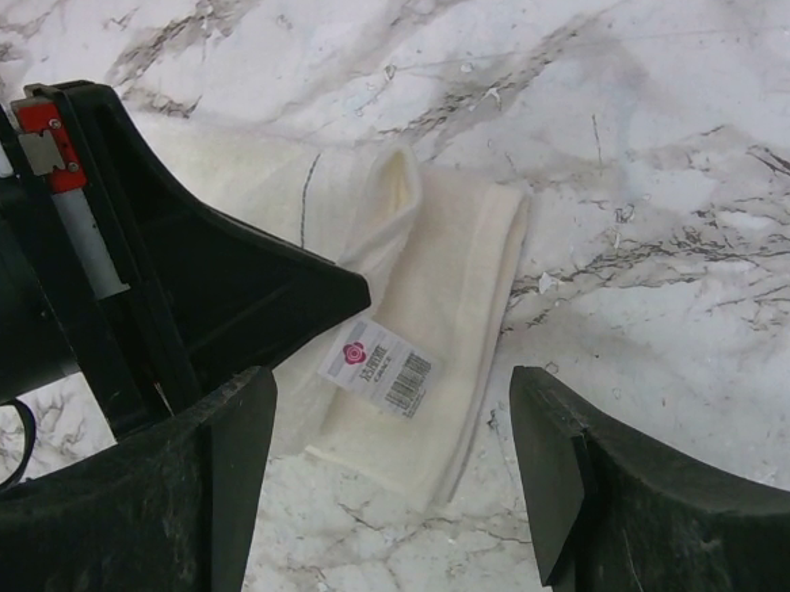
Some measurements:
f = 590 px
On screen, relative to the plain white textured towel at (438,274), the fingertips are lower.
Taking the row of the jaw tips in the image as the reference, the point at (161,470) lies below it.
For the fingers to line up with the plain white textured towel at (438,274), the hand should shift 17 mm to the right.
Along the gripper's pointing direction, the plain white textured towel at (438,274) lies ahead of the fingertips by 108 mm.
